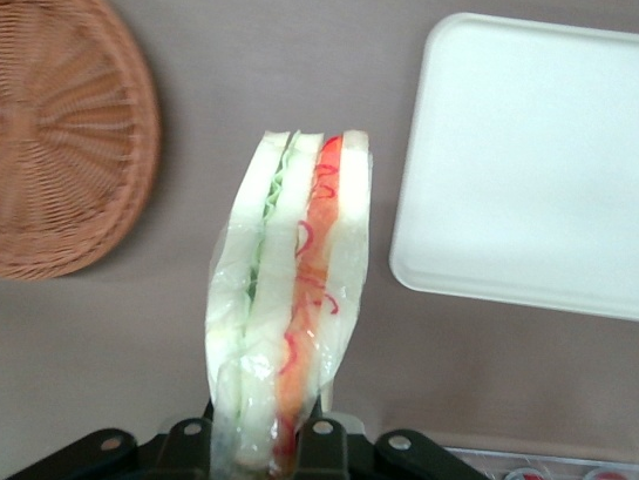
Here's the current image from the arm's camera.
1. Find a cream tray. Give the pixel, then the depth in centimetres.
548,169, 44.9 cm
2. At which pixel can you see a wrapped sandwich, and how far away, in centimetres?
291,298, 14.0 cm
3. Does the camera see point 519,344 at a greater distance than point 255,191? Return a boolean.
True
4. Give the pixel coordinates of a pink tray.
Not in view.
5. how far between point 412,324 and point 175,379
(in centimetres)
Approx. 27.2 cm.
6. Give the pixel coordinates of the reddish-brown wicker basket.
27,122
